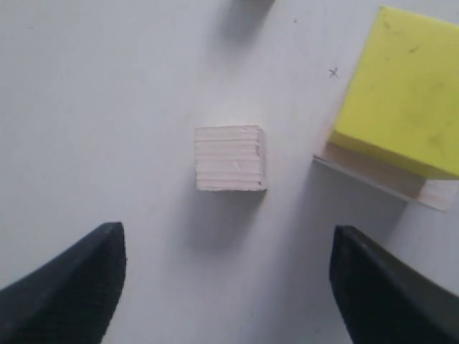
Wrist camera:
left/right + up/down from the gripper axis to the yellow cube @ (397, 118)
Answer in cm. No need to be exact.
right by 7 cm and up by 3 cm
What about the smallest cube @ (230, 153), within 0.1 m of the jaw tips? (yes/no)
no
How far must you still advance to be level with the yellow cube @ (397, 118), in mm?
50 mm
